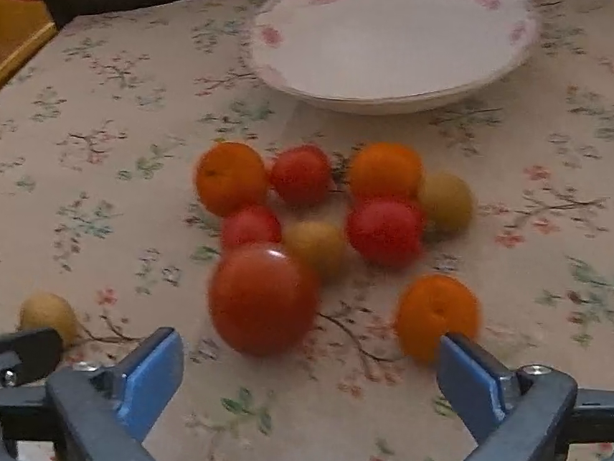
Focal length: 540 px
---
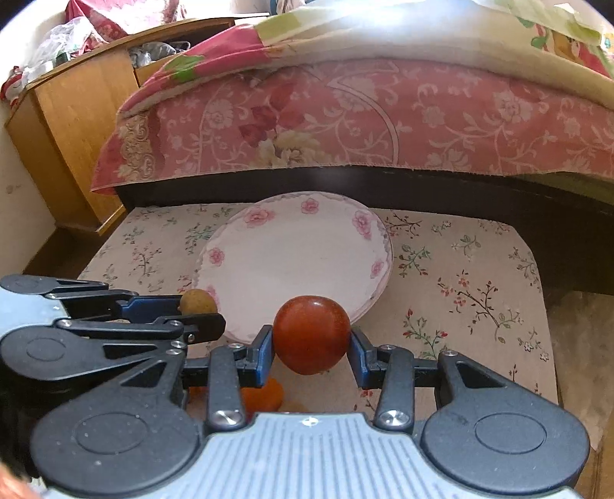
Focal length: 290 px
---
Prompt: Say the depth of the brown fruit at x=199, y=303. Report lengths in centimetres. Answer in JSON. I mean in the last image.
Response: {"answer_cm": 18.0}

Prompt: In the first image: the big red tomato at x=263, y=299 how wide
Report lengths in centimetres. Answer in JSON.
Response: {"answer_cm": 4.1}

